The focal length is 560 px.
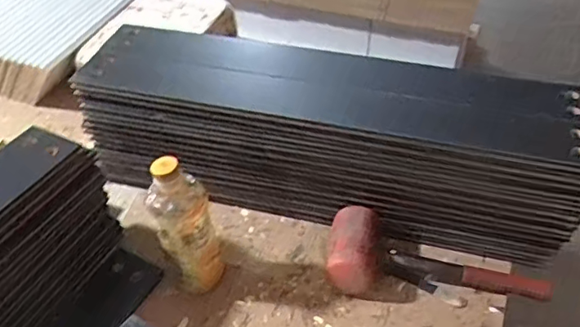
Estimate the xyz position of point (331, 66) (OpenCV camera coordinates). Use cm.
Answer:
(5.8, -13.5, 78.4)

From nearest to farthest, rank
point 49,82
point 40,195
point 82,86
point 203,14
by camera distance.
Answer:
point 40,195 < point 82,86 < point 49,82 < point 203,14

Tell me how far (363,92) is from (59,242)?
0.459 metres

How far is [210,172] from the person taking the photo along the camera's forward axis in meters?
0.826

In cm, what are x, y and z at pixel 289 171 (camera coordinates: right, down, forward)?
(-0.1, 1.1, 78.5)

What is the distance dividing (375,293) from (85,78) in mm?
494

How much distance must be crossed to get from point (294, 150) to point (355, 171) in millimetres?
86

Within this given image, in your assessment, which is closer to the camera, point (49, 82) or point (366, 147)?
point (366, 147)

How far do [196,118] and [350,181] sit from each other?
0.745 feet

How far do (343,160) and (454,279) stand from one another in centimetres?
21.9

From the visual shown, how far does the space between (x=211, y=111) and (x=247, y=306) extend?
259 millimetres

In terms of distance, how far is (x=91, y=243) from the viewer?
76.8 cm

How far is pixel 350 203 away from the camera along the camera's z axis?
80.7 cm

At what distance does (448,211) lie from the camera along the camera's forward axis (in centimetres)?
76.4

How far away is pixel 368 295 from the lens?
73.5 centimetres

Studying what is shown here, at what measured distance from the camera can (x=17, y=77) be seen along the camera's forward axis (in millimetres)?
1033

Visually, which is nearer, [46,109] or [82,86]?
[82,86]

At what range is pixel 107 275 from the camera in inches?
30.63

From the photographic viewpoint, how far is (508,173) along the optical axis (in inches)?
27.15

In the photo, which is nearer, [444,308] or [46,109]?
[444,308]

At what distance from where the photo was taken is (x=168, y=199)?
643 mm

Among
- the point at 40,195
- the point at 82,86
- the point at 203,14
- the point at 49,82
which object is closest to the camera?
the point at 40,195

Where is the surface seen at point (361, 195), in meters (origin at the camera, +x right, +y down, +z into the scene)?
(0.100, 0.045, 0.789)
